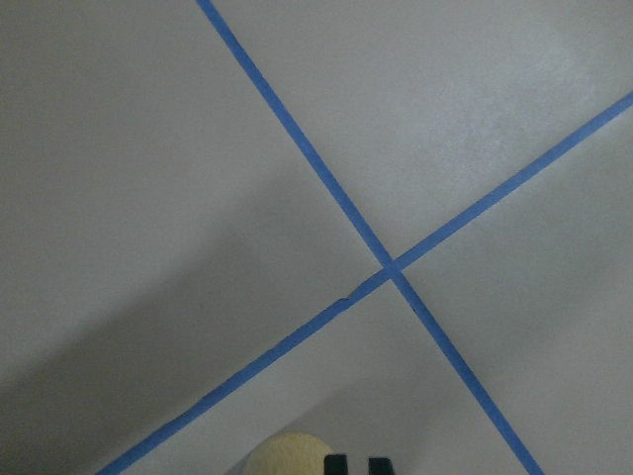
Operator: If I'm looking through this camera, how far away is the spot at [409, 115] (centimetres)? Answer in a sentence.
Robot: In this image, the depth of the spot at [409, 115] is roughly 34.5 cm.
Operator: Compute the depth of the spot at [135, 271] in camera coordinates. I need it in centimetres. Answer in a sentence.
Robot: Along the camera's viewing axis, the spot at [135, 271] is 33.0 cm out.
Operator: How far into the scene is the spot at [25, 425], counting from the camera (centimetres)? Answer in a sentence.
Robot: In this image, the depth of the spot at [25, 425] is roughly 31.8 cm.
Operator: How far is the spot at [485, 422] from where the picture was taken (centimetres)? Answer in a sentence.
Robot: Measured from the camera, the spot at [485, 422] is 33.4 cm away.
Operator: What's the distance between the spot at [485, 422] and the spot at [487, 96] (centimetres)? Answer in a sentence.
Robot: Between the spot at [485, 422] and the spot at [487, 96], the distance is 24.4 cm.
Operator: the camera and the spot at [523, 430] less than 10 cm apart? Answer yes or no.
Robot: No
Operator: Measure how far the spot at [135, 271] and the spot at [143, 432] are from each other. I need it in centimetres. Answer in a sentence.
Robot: In the real scene, the spot at [135, 271] and the spot at [143, 432] are separated by 11.4 cm, point to point.
